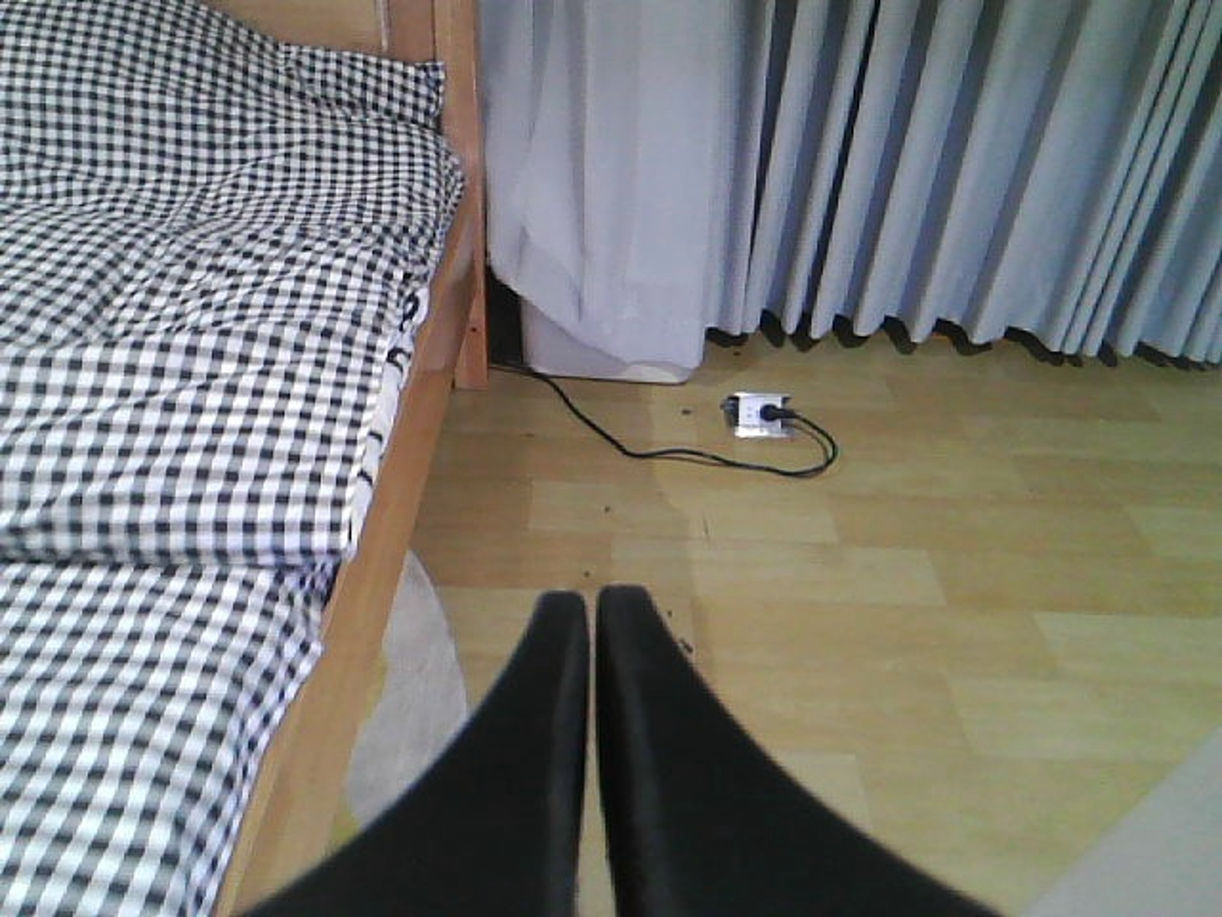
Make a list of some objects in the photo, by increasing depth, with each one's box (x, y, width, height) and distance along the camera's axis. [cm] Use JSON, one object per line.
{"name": "wooden bed", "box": [210, 0, 277, 913], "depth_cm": 71.2}
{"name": "black white checkered bedding", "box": [0, 0, 460, 915], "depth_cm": 101.5}
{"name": "white curtain", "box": [483, 0, 739, 367], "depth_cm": 164.2}
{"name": "black power cord", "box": [491, 363, 349, 117], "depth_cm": 172.6}
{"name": "white power outlet", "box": [733, 392, 57, 45], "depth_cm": 176.0}

